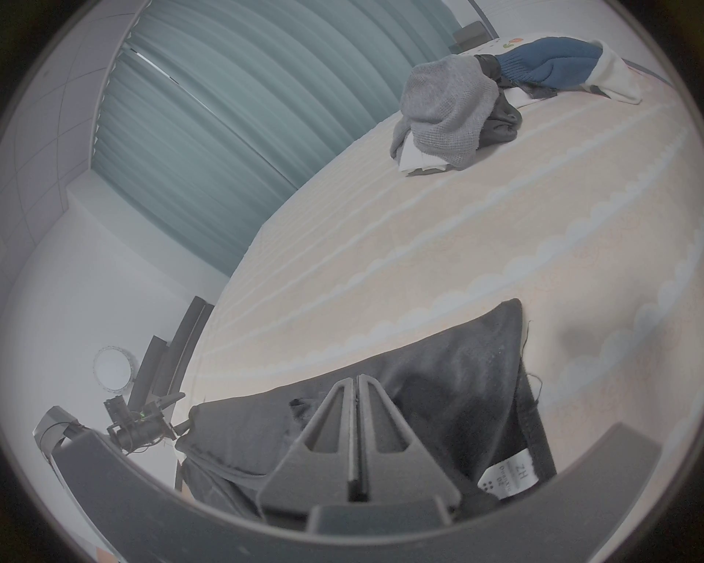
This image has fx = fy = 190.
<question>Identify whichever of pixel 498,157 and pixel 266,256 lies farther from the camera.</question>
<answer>Pixel 266,256</answer>
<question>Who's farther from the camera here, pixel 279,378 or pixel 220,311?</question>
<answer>Pixel 220,311</answer>
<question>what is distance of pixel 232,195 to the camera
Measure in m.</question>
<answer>1.443m</answer>
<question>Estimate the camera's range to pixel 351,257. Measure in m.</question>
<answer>0.246m</answer>
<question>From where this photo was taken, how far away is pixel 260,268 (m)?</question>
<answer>0.571m</answer>
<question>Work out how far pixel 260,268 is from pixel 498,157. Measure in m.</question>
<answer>0.624m</answer>
